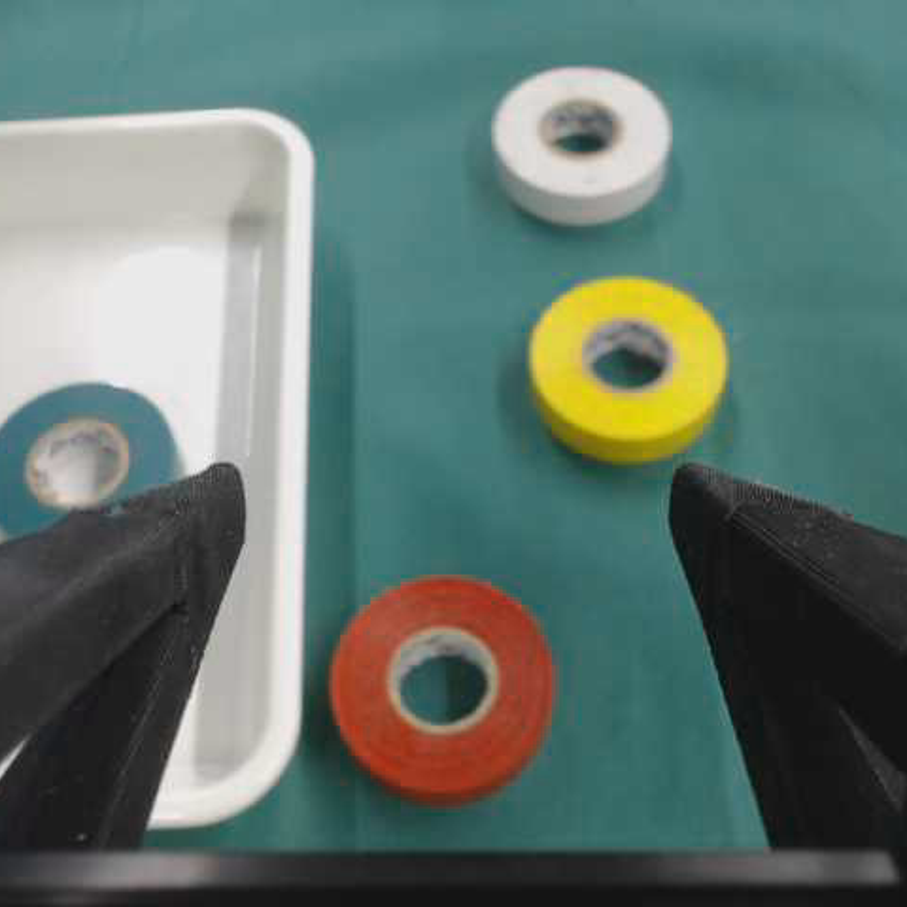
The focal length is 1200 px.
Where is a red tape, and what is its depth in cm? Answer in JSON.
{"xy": [454, 764], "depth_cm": 38.6}
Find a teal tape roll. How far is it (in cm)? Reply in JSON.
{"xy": [89, 444], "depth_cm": 46.1}
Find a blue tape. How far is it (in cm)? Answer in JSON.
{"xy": [14, 505], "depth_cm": 43.8}
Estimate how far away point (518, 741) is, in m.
0.39
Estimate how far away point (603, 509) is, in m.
0.45
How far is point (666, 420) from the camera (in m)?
0.45
